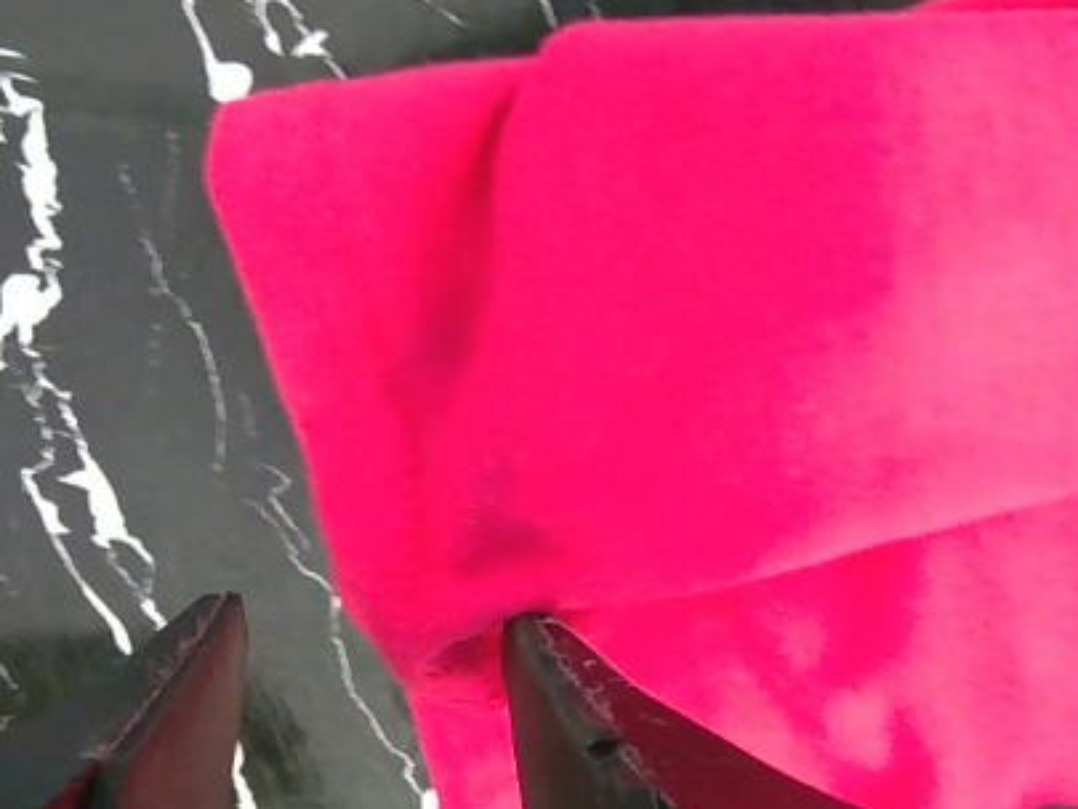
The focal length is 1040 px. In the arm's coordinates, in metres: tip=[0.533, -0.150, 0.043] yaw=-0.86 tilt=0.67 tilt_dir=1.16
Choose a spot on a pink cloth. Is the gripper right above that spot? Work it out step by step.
Pink cloth: pixel (789, 352)
Going straight down, the gripper lands at: (388, 613)
Gap right in the picture ≈ 0.051 m
Gap up in the picture ≈ 0.043 m
Picture right, in the arm's axes = (cos(yaw), sin(yaw)) = (cos(-0.86), sin(-0.86)) = (0.652, -0.758)
Picture up, in the arm's axes = (-sin(yaw), cos(yaw)) = (0.758, 0.652)
Move = gap right × picture right + gap up × picture up = 0.051 × (0.652, -0.758) + 0.043 × (0.758, 0.652) = (0.066, -0.011) m
Goal = tip + move = (0.533, -0.150) + (0.066, -0.011) = (0.599, -0.161) m
Distance to move = √(0.066² + (-0.011)²) = 0.067 m
Lined up (within 0.02 m)? 0.067 ≥ 0.02, so no
